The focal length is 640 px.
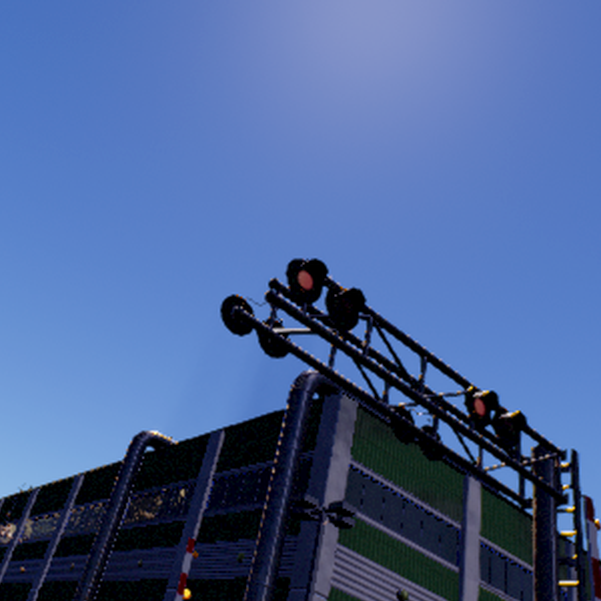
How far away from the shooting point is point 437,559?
26355 mm

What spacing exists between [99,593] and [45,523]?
13222 millimetres

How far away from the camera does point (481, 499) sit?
29.8 metres

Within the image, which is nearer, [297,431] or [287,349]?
[287,349]

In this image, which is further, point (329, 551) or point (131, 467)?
point (131, 467)

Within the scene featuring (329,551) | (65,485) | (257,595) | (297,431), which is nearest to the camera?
(257,595)

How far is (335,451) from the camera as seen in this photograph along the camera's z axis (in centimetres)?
2420

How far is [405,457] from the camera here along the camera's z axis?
27176 mm

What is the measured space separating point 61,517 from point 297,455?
77.9ft

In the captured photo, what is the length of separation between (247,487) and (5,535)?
101 ft

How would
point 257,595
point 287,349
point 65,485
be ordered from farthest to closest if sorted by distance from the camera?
point 65,485 → point 257,595 → point 287,349

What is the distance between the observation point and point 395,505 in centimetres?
2595

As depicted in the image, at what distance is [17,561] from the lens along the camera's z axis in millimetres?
42119

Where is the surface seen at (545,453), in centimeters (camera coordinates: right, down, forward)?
(488, 322, 1373)

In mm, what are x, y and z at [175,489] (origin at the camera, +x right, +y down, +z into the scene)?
(-6453, 9776, 31593)

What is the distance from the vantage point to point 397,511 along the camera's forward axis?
85.0 feet

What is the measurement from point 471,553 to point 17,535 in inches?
1305

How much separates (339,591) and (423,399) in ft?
46.5

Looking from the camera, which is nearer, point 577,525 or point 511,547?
point 577,525

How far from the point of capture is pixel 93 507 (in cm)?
3780

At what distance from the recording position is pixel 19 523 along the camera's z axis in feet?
148

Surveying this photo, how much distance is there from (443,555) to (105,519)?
16732mm

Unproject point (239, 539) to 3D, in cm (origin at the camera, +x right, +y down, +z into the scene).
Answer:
(-259, 983, 2553)
